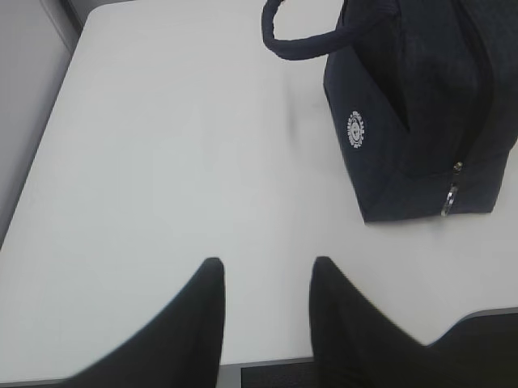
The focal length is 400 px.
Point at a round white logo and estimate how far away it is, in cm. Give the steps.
Pixel: (354, 124)
Edge pixels: (356, 111), (356, 148)
Size in pixels = 148 − 111 = 37 px
Physical size ≈ 3.6 cm
Depth = focal length × physical size / size in pixels = 400 × 3.6 / 37 = 38.9 cm
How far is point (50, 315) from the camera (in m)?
0.385
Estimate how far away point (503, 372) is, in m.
0.301
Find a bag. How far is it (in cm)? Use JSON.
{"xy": [422, 74], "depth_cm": 27.0}
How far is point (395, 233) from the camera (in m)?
0.383
